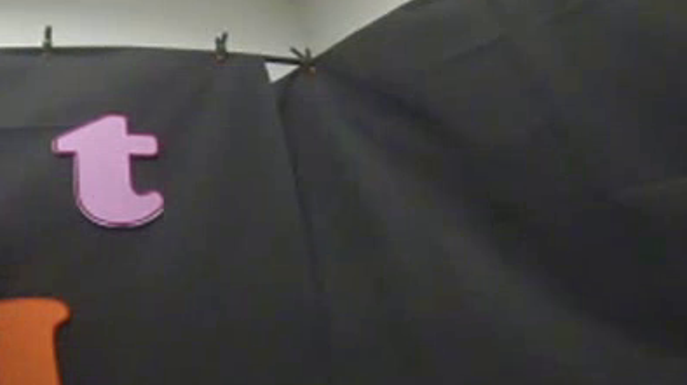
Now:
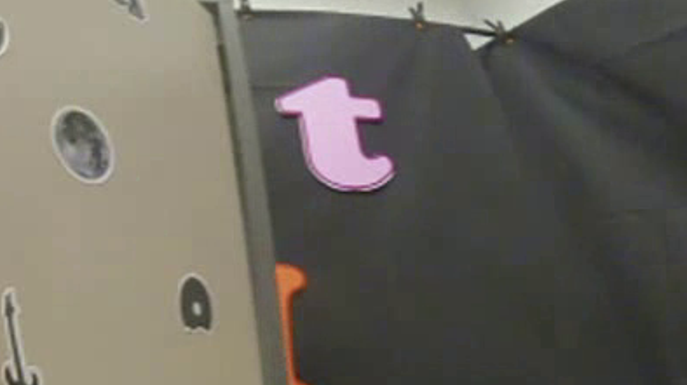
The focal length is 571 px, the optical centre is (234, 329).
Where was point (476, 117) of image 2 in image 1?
[259, 149]
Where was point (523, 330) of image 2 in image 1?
[297, 355]
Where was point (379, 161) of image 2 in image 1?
[150, 196]
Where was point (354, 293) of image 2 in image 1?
[118, 324]
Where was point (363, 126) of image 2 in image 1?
[137, 162]
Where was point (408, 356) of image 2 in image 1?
[172, 382]
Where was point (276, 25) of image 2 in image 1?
[72, 63]
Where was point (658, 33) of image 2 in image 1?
[451, 57]
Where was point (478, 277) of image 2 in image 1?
[246, 305]
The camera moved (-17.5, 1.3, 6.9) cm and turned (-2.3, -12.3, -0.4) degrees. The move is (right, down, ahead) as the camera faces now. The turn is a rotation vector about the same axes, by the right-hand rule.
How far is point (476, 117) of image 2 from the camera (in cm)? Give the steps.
In image 1: (259, 149)
Lens distortion: too large to triangulate
Depth: about 90.8 cm
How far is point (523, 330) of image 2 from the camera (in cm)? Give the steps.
In image 1: (297, 355)
Lens distortion: too large to triangulate
Depth: about 89.8 cm
